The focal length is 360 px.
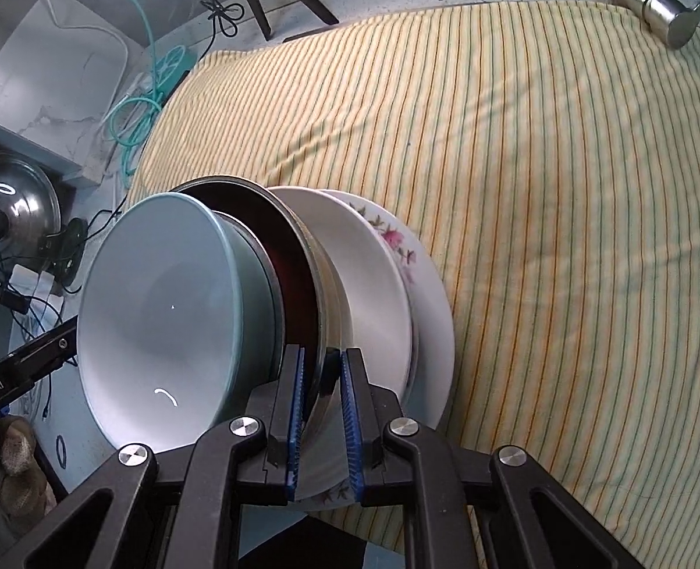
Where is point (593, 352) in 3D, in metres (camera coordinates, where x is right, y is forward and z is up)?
(0.131, 0.159, -0.037)

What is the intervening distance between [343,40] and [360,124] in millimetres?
125

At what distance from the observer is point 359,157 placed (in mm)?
247

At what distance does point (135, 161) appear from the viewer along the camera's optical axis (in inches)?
18.65

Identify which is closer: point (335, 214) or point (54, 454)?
point (335, 214)

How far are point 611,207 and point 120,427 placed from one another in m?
0.28

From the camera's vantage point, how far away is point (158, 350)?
0.14 meters

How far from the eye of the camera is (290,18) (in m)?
0.40

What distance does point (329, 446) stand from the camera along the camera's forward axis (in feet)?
0.50

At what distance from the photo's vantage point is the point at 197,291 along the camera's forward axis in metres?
0.14

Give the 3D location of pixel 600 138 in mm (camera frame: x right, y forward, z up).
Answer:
(161, 173, 89)

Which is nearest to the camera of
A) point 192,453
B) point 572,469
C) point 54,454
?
point 192,453

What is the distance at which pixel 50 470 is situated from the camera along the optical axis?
1.406 feet

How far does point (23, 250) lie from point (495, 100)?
0.79m

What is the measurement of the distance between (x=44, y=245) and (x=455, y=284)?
2.379 feet

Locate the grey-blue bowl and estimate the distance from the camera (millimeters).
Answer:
(163, 317), 145 millimeters

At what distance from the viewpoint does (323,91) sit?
280 millimetres

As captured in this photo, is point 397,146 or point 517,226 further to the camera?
point 397,146
